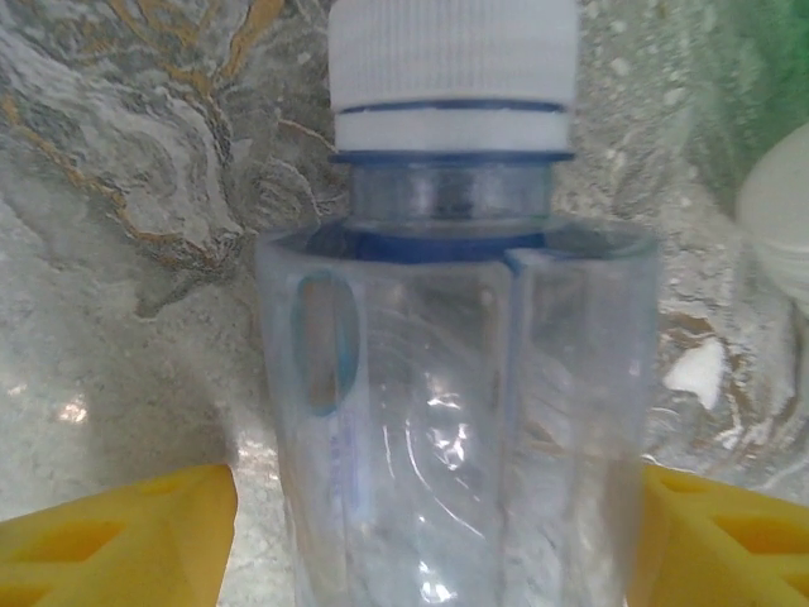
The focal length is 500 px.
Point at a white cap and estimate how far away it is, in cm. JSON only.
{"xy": [434, 75], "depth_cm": 6.1}
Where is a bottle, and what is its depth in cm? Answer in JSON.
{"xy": [462, 335], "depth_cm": 7.0}
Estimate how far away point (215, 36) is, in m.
0.080
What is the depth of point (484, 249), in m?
0.070
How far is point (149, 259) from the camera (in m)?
0.086
